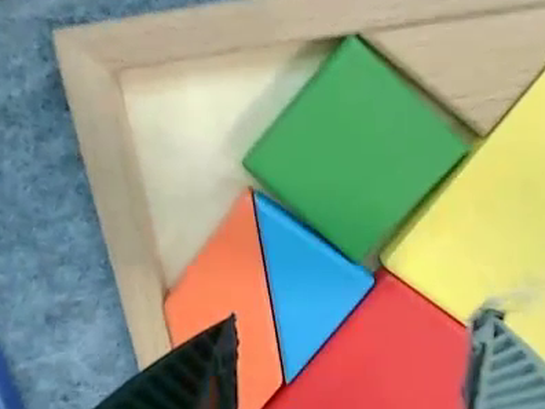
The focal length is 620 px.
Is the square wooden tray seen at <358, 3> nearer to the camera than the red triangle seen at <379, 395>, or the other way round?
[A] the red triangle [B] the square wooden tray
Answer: [B]
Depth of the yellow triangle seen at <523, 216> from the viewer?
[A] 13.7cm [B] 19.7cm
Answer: [A]
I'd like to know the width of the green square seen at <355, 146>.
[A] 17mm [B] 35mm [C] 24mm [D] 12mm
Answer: [B]
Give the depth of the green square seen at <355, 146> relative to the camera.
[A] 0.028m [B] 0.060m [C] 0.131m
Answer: [C]
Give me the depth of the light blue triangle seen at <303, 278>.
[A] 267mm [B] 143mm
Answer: [B]
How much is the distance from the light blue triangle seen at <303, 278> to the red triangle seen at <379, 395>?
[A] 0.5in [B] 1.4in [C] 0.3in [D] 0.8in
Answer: [B]
